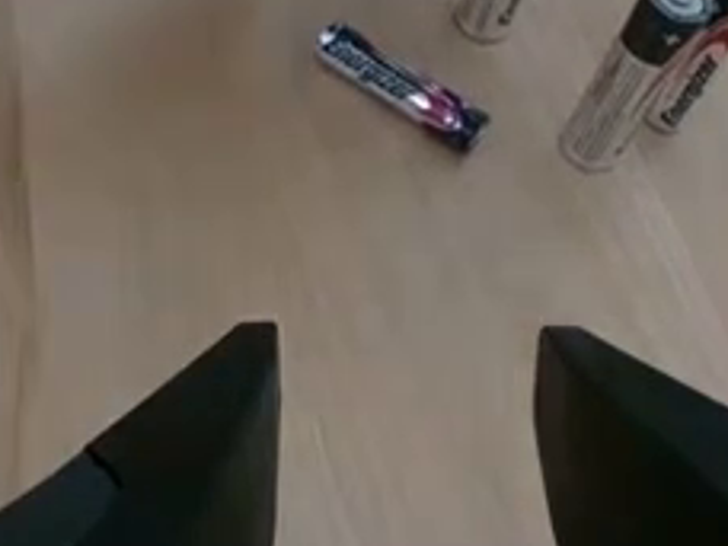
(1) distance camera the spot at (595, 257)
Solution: 22.4 centimetres
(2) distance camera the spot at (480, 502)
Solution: 18.9 centimetres
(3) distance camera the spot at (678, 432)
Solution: 8.1 centimetres
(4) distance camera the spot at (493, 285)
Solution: 21.5 centimetres
